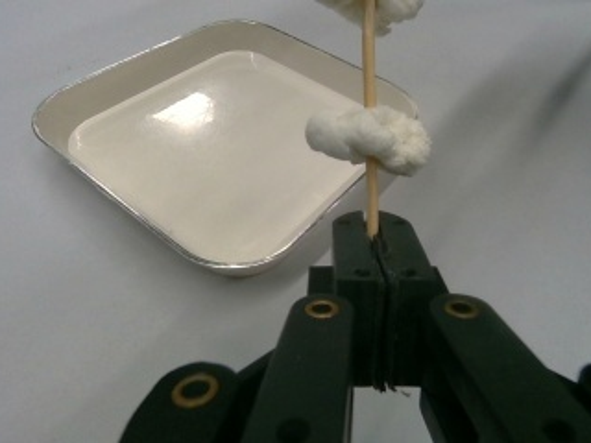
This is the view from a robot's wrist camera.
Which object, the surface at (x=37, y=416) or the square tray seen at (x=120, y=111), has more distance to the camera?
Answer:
The square tray seen at (x=120, y=111) is more distant.
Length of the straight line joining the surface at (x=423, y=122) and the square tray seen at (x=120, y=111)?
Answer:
Straight line: 17.3 centimeters.
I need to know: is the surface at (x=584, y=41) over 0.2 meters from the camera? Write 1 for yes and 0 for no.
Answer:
1
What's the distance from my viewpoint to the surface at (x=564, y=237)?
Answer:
Its depth is about 18.4 centimeters.
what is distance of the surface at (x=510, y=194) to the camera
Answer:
Estimated at 20.1 centimeters.
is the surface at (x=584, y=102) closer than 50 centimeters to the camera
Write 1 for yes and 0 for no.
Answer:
1
